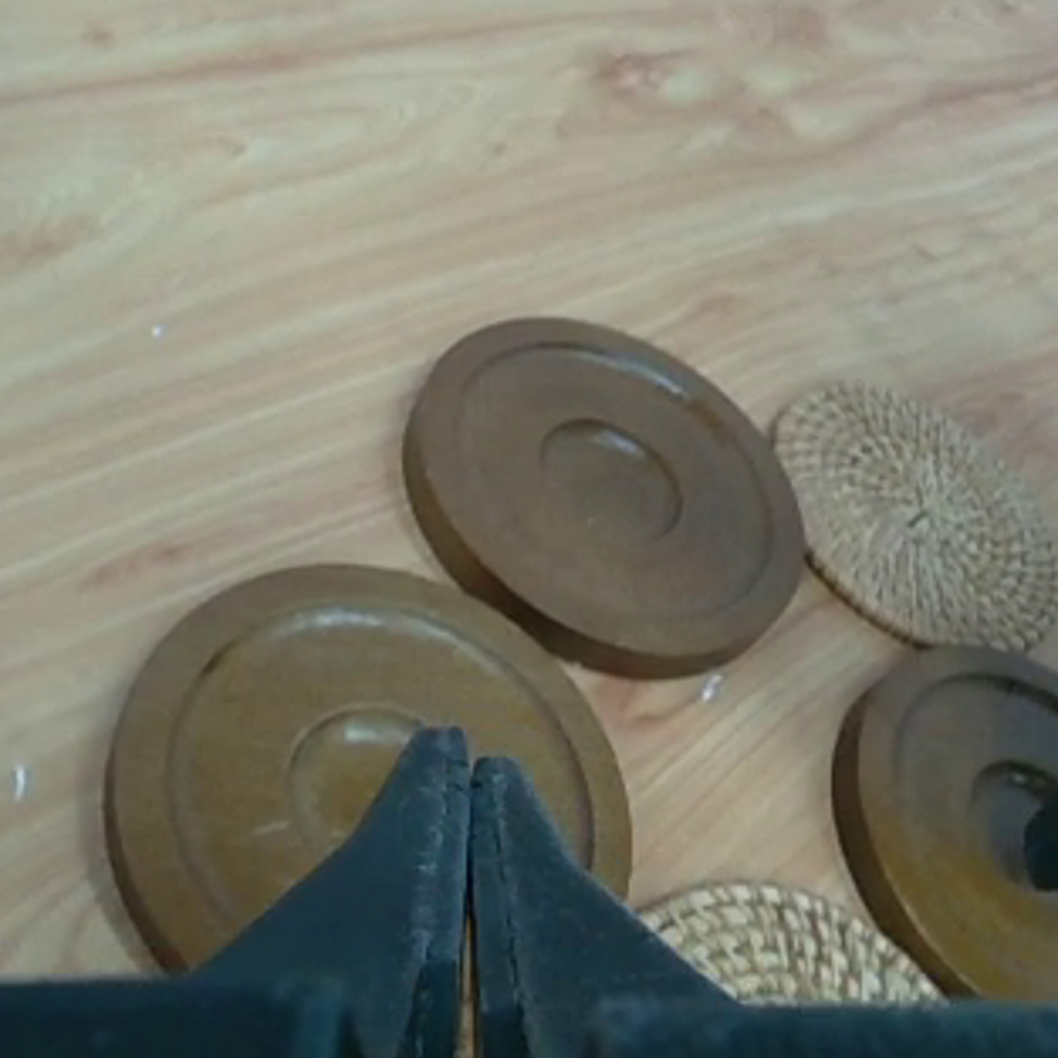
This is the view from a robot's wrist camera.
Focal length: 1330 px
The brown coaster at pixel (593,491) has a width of 10.7cm.
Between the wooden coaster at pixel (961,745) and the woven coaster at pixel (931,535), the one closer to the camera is the wooden coaster.
